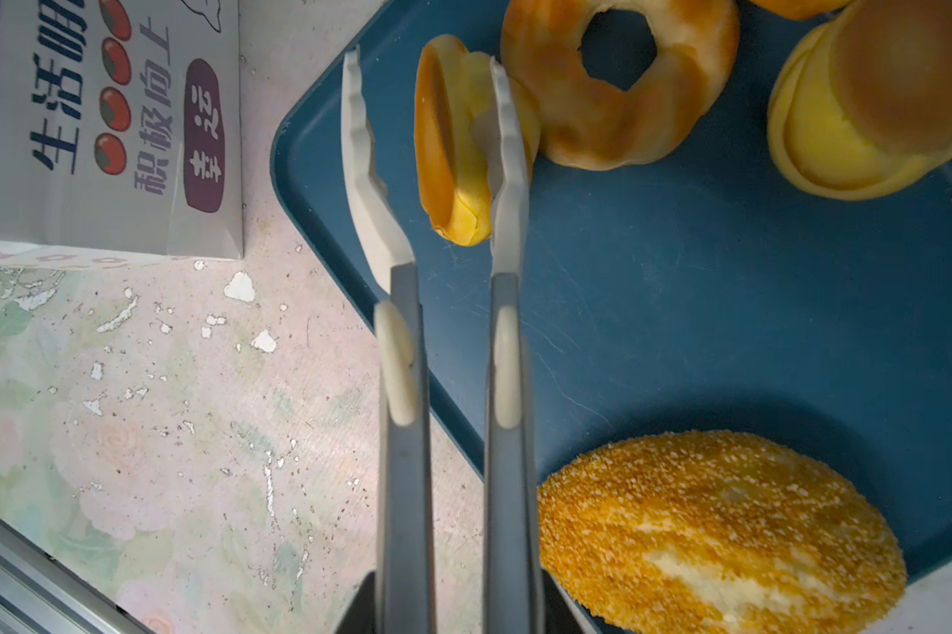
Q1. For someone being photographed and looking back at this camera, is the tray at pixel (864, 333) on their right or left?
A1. Left

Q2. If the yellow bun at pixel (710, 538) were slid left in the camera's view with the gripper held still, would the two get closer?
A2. Yes

